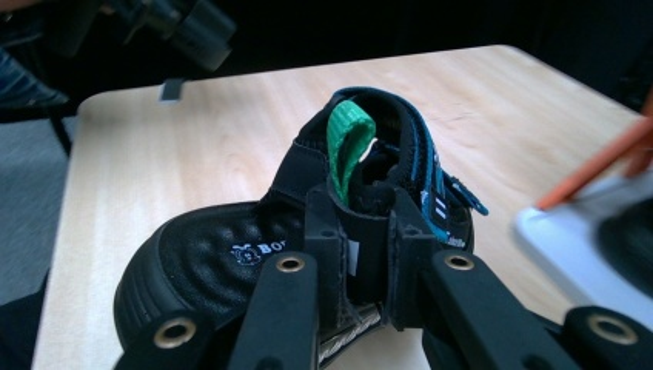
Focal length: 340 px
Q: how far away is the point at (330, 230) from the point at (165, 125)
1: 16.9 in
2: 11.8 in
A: 2
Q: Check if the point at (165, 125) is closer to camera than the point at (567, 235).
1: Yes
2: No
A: 2
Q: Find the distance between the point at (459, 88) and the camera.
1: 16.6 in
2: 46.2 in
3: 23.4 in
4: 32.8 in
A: 1
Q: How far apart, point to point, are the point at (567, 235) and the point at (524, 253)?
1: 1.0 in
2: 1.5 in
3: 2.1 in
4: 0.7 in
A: 2
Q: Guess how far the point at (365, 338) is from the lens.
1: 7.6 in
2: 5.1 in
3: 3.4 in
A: 1
